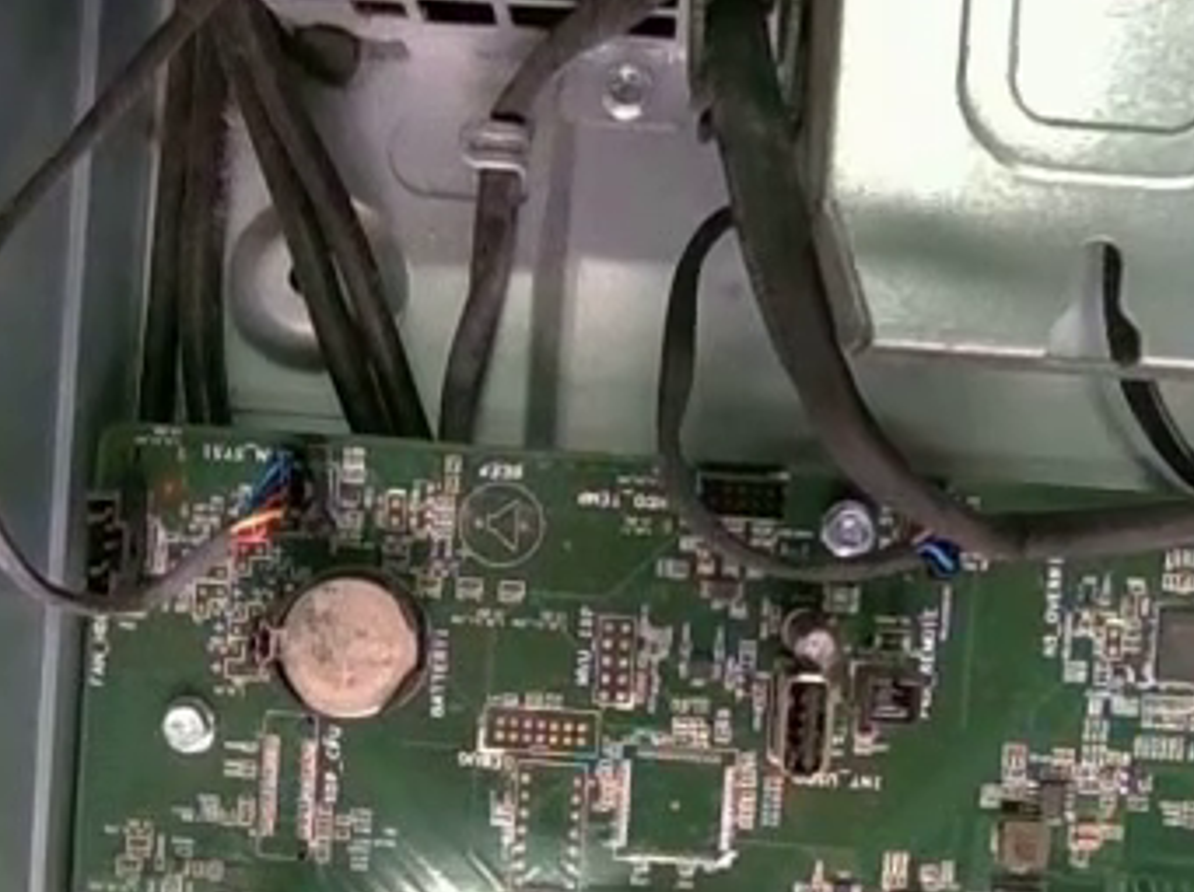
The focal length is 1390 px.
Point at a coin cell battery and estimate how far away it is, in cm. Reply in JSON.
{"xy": [344, 645], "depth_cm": 19.7}
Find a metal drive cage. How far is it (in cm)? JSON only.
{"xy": [1122, 43], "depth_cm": 11.9}
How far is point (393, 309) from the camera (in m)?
0.220
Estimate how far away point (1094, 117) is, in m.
0.119
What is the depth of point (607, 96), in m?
0.212
